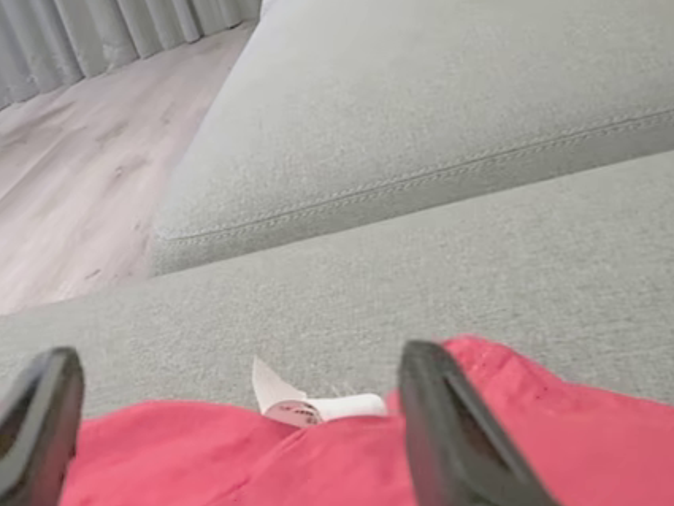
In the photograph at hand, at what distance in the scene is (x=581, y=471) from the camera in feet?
0.588

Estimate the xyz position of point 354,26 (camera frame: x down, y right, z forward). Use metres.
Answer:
(-0.263, 0.017, 0.947)

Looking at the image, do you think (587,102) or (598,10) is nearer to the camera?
(587,102)

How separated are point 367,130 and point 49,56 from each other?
11.711 ft

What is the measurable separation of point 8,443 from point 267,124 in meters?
0.645

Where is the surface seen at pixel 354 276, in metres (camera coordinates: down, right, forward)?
(0.012, 0.007, 0.372)

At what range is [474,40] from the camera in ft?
2.393

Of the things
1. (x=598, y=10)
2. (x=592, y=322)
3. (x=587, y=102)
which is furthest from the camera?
(x=598, y=10)

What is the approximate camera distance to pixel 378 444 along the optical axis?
19.4 centimetres

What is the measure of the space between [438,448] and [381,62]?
69.5 cm

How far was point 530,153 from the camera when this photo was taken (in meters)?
0.584

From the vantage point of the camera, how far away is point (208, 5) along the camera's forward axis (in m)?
3.697

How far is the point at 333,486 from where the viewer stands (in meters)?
0.187

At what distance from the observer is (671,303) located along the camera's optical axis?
282 millimetres

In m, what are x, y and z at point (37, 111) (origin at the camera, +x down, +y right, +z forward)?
(-0.632, -1.335, 3.408)

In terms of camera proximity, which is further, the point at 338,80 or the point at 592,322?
the point at 338,80

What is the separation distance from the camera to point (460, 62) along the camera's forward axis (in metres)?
0.689

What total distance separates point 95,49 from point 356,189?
3.519 m

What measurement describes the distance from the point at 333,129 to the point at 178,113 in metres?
1.930

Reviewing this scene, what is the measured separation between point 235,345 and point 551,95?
0.365m

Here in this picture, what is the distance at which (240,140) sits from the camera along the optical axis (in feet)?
2.322

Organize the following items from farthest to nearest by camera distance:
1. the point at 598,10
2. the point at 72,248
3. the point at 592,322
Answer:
the point at 72,248 > the point at 598,10 > the point at 592,322

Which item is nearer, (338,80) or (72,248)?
(338,80)
